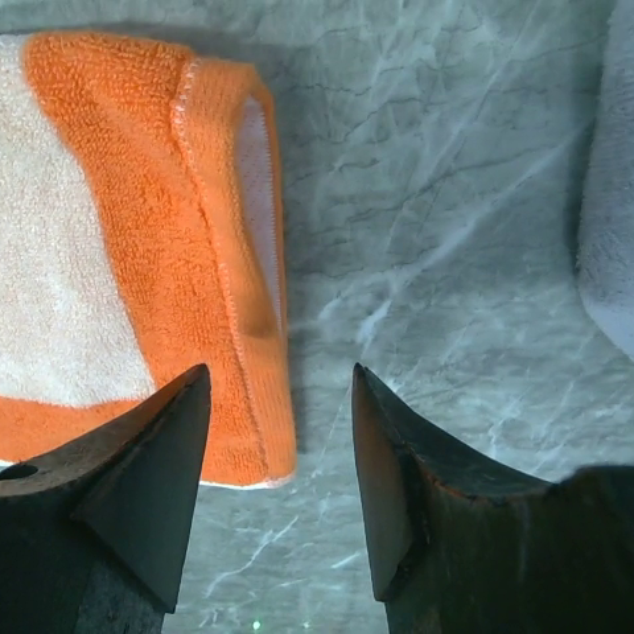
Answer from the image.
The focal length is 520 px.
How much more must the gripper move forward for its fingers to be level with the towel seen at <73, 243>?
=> I'd say 35 mm.
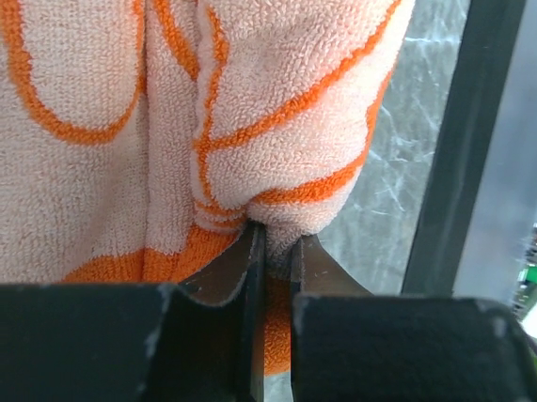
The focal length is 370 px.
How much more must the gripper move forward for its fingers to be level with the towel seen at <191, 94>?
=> I'd say 12 mm.
